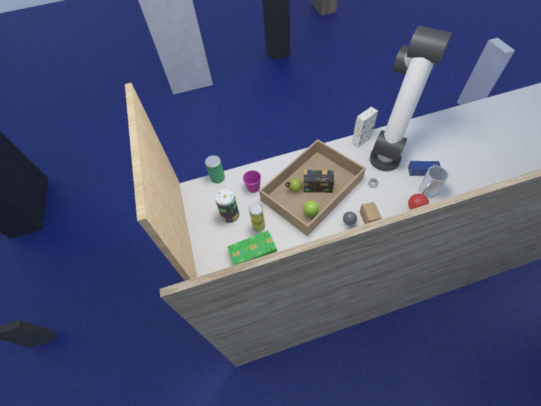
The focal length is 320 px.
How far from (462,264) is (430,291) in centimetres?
35.9

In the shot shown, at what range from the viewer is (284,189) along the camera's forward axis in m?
1.410

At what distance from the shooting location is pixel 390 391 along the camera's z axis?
162.5 centimetres

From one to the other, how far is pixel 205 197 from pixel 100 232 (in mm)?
1259

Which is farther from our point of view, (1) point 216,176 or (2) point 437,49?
(1) point 216,176

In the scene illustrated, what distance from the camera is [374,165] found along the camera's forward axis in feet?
4.703

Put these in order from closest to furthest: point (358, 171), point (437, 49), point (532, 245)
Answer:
point (437, 49) → point (358, 171) → point (532, 245)

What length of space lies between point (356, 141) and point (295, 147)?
1126 mm

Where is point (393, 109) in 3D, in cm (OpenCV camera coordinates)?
(48.9, -36.8, 127.7)

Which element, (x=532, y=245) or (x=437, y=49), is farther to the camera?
(x=532, y=245)

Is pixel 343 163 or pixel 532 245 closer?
pixel 343 163

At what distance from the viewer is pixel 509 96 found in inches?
65.12

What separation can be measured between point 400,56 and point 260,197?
788 millimetres

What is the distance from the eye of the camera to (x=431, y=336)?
1755 mm

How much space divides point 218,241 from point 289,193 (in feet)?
1.205

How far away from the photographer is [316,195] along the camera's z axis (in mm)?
1380

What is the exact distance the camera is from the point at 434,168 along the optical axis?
130.3cm

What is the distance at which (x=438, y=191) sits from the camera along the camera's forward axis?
1310mm

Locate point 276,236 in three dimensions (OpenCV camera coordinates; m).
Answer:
(0.026, 0.134, 1.286)

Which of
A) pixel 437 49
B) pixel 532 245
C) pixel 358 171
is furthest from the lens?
pixel 532 245

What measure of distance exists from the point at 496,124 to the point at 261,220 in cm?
125.0

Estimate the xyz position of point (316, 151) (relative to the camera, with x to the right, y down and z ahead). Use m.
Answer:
(0.218, -0.240, 1.517)

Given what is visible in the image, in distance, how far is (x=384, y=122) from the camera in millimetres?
2686
